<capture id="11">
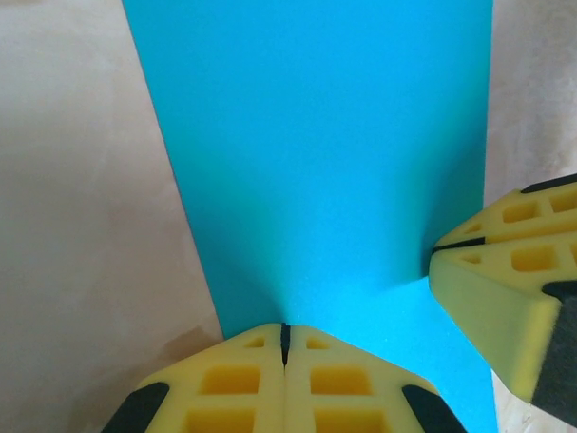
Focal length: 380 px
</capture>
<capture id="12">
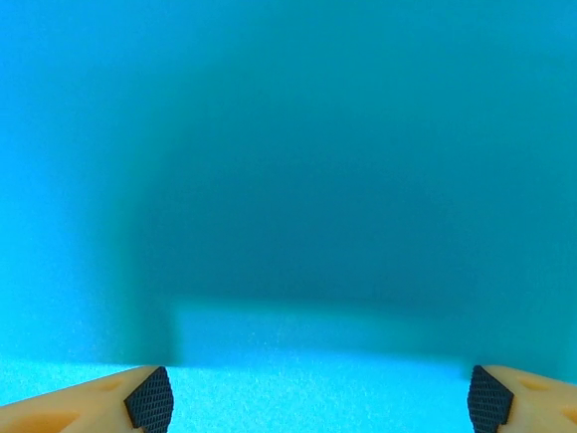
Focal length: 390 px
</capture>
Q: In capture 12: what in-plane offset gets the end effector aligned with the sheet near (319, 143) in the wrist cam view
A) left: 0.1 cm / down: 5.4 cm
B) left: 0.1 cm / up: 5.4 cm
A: B) left: 0.1 cm / up: 5.4 cm
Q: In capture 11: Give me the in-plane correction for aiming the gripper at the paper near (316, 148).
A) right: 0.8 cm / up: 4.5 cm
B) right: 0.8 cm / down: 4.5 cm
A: A) right: 0.8 cm / up: 4.5 cm
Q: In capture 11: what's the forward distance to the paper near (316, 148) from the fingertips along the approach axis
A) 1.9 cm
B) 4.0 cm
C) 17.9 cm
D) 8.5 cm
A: A) 1.9 cm
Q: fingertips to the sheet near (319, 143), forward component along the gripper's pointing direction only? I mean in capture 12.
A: 1.5 cm.
